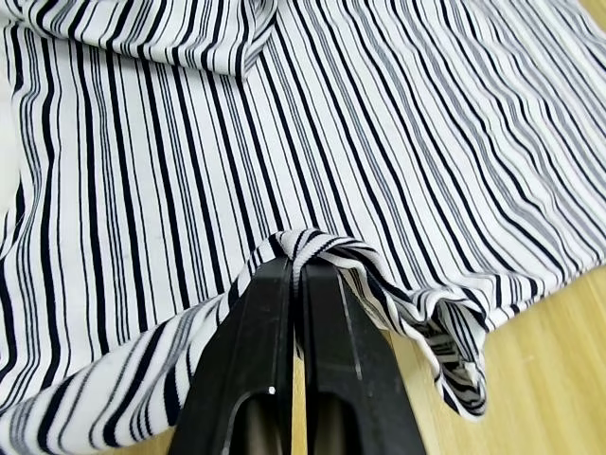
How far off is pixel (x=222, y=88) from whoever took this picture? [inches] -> 7.5 inches.
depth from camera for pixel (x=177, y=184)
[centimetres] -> 16.8 centimetres.
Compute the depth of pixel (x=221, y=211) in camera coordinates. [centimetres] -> 16.5 centimetres.
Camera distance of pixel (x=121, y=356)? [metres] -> 0.124 metres.
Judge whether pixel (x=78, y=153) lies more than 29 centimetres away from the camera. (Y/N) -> N.
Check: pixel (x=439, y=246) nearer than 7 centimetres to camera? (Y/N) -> N.
